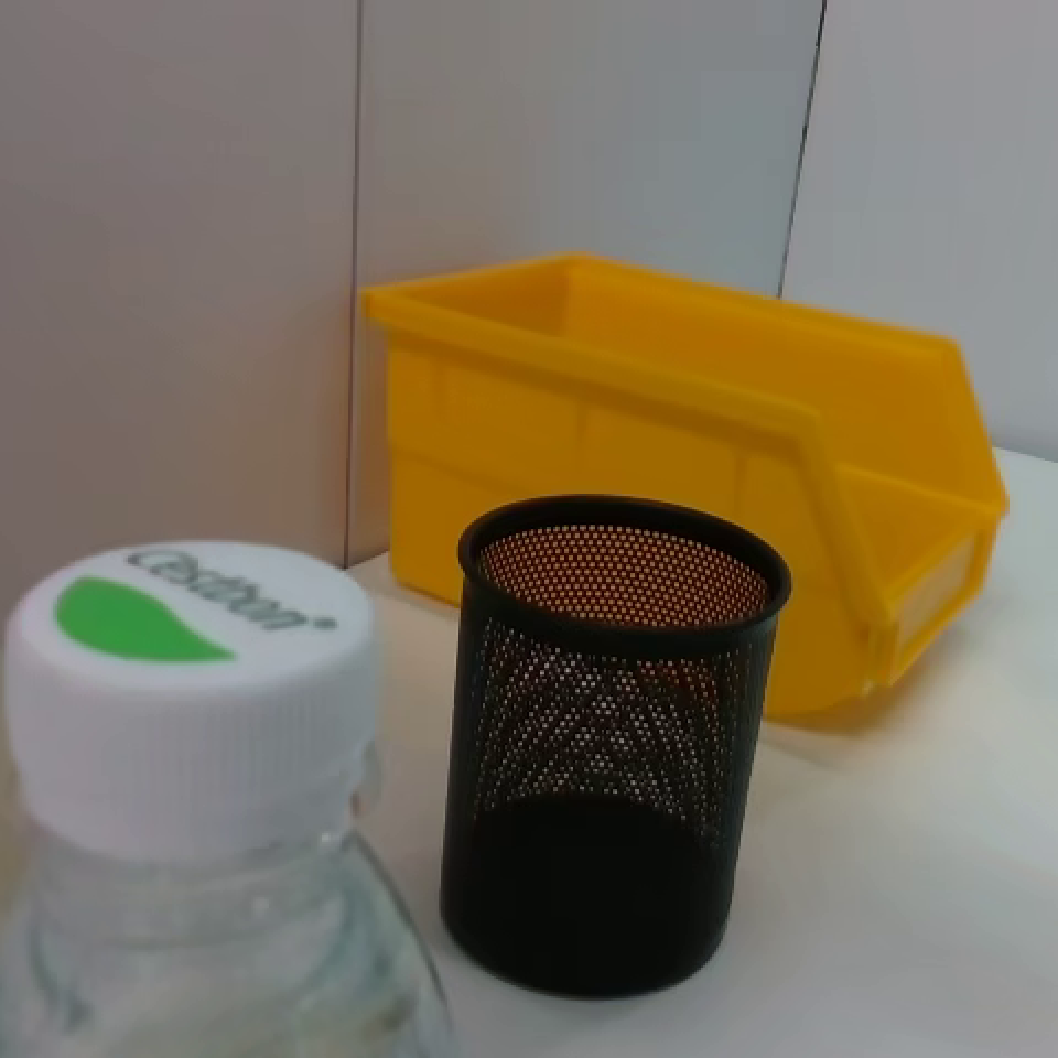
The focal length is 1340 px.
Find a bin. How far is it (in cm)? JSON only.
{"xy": [571, 373], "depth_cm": 45.0}
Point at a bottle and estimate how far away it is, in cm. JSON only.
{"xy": [203, 913], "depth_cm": 12.0}
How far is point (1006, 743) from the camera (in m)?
0.474
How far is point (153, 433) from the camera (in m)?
0.440
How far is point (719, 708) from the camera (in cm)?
31.6
